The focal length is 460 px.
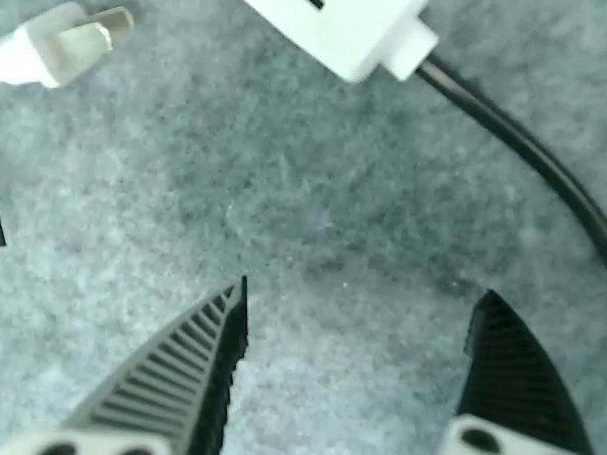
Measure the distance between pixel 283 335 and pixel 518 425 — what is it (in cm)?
7.9

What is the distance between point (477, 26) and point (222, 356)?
0.312 feet

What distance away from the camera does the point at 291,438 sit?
0.497 ft

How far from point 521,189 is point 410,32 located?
0.05 m

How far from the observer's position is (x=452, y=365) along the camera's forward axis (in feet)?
0.45

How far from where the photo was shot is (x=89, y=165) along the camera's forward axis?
0.13 m

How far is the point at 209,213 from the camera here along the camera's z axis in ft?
0.43

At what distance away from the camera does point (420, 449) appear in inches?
5.80

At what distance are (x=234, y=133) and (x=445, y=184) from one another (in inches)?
2.28

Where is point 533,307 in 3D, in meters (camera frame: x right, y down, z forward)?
(0.064, 0.022, 0.129)

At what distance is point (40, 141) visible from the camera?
0.428 feet

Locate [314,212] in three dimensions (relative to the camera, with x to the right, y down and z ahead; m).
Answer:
(0.003, -0.004, 0.127)

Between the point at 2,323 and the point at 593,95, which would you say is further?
the point at 2,323

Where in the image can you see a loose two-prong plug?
[56,38]

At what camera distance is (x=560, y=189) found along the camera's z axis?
11.3 centimetres

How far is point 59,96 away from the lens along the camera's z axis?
4.95 inches
